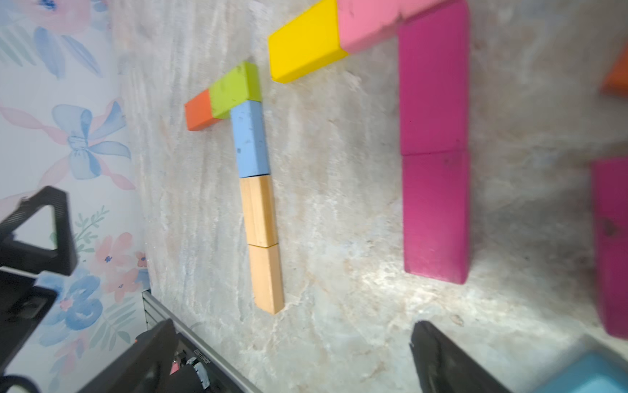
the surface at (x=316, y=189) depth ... 0.19 metres.
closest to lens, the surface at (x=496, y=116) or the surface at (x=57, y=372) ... The surface at (x=496, y=116).
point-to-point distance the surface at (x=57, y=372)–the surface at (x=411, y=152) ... 0.74 metres.
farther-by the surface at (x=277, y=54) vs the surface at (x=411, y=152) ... 0.05 metres.
